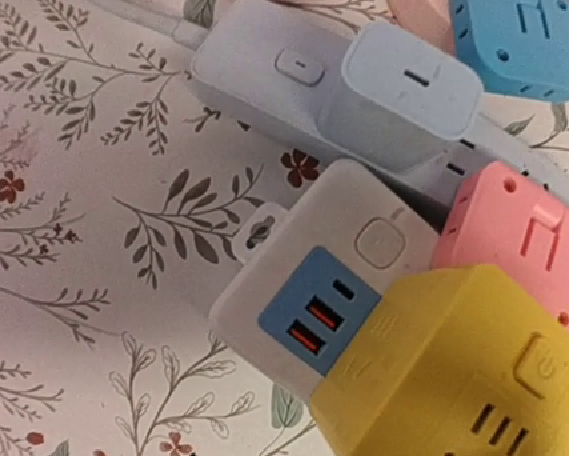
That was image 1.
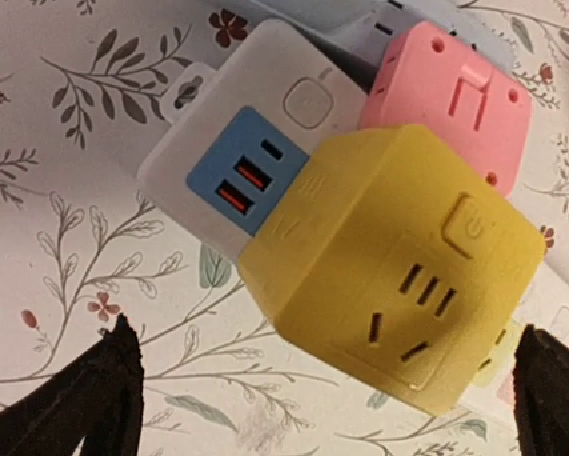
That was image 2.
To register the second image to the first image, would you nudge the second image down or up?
down
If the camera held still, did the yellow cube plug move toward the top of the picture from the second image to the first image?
no
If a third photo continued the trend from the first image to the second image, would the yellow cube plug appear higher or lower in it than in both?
higher
